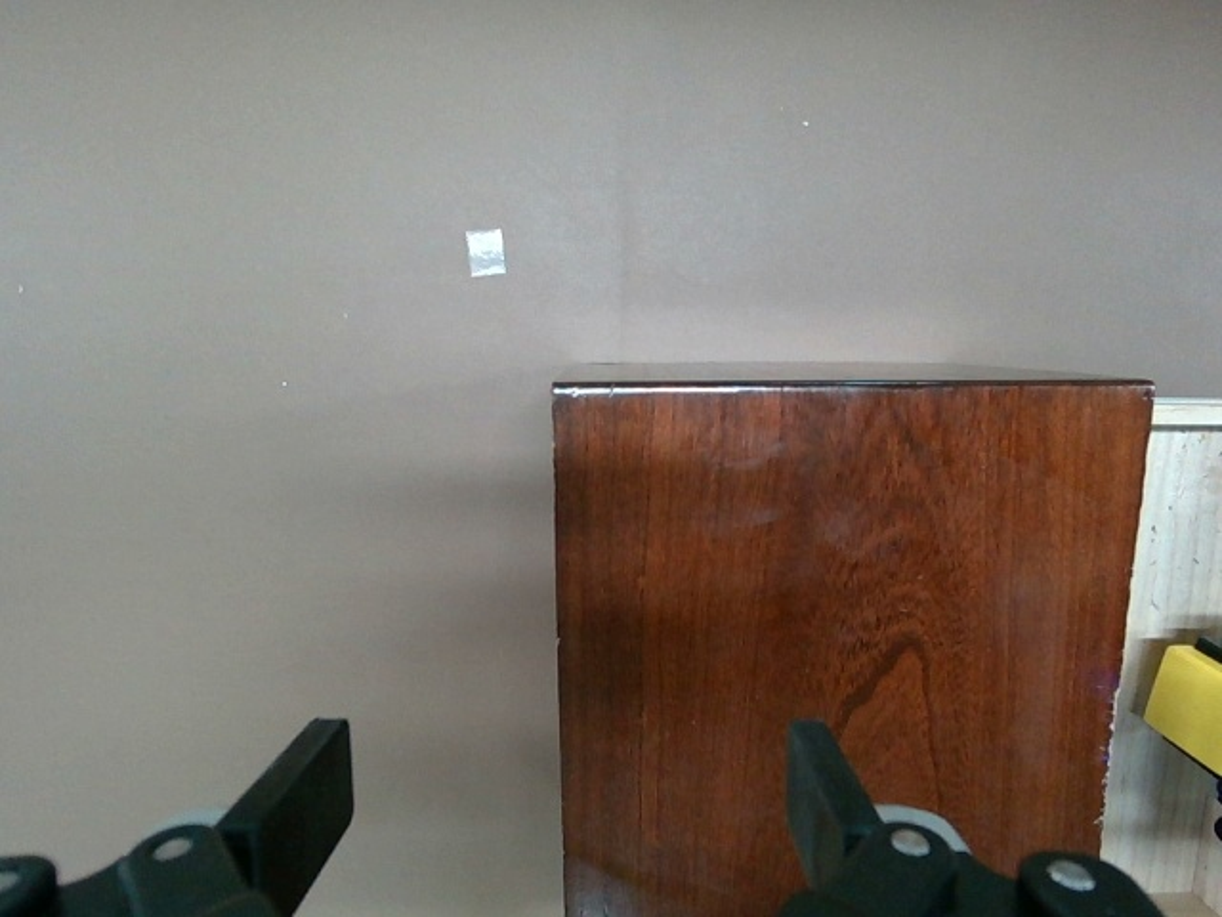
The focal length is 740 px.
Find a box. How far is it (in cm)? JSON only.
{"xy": [842, 610], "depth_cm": 32.7}
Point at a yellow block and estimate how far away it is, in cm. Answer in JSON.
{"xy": [1188, 703], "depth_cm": 39.0}
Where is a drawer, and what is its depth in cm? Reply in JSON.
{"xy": [1180, 507], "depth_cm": 42.0}
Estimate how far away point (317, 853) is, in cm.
13.7
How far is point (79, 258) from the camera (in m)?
0.50
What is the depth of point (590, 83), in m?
0.48
